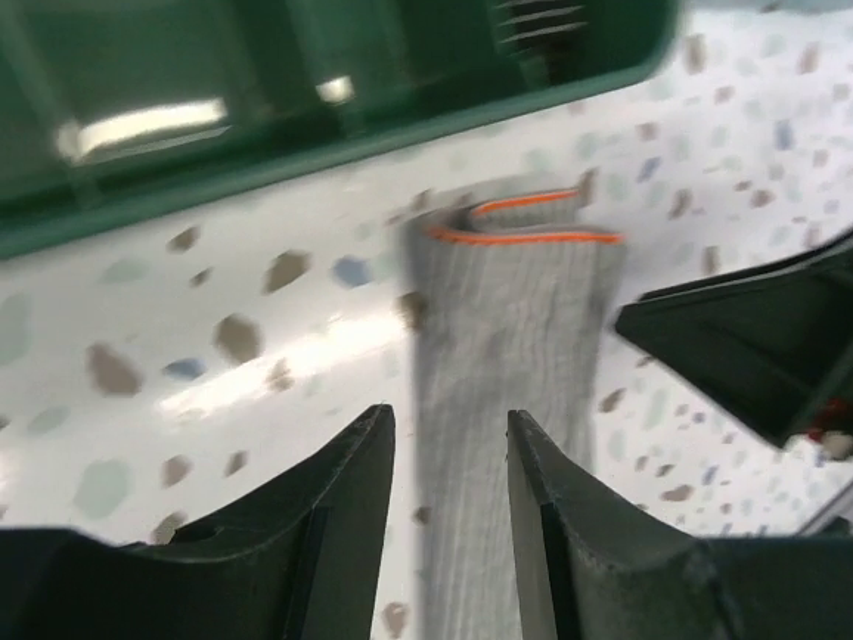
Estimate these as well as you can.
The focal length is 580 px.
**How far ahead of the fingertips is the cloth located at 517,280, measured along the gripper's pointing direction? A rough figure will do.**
10 cm.

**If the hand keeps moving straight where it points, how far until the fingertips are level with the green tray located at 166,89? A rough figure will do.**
10 cm.

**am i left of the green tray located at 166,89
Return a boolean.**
False

